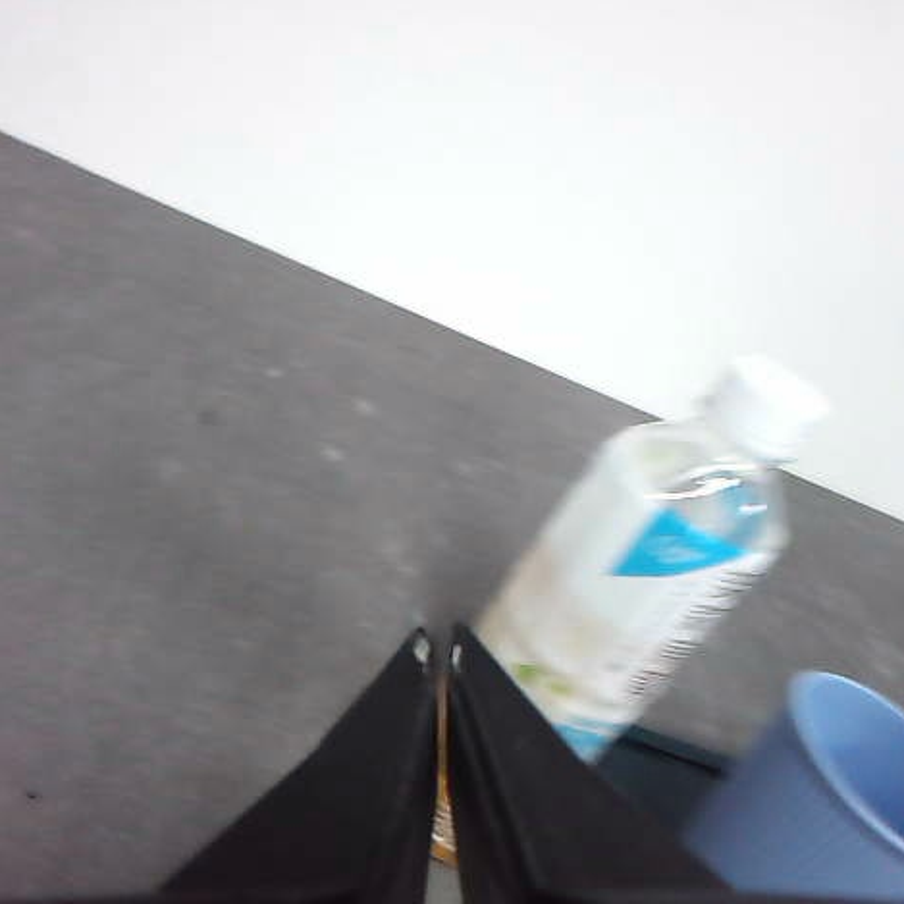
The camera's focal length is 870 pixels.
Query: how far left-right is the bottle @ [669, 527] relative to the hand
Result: right: 6.6 cm
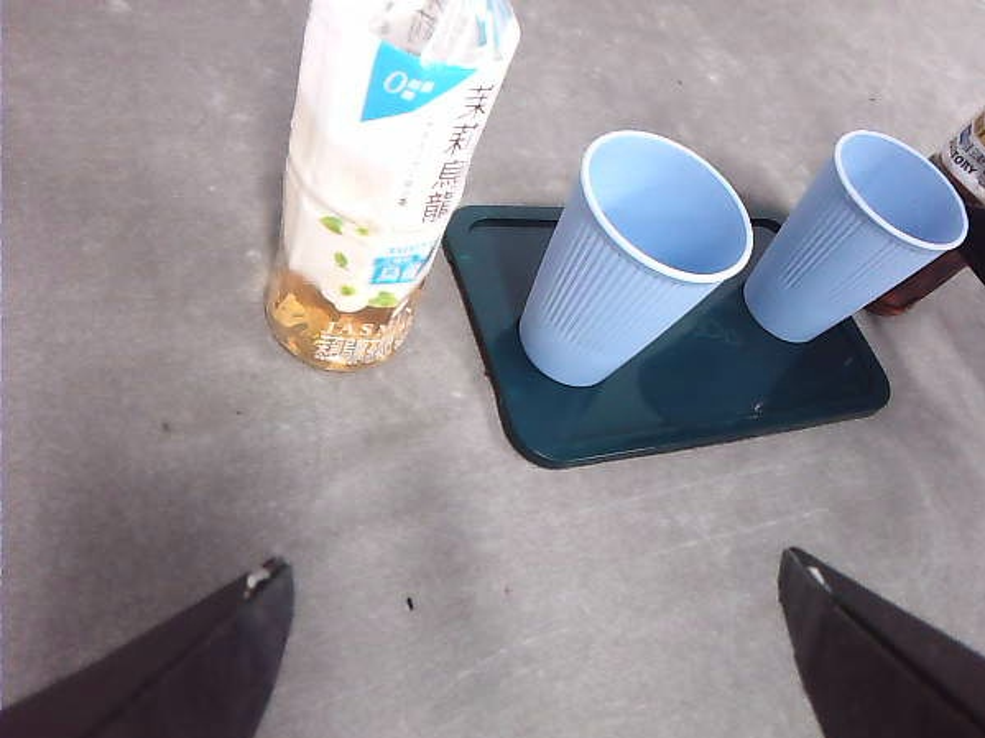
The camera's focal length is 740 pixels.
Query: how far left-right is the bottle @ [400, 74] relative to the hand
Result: left: 4.1 cm
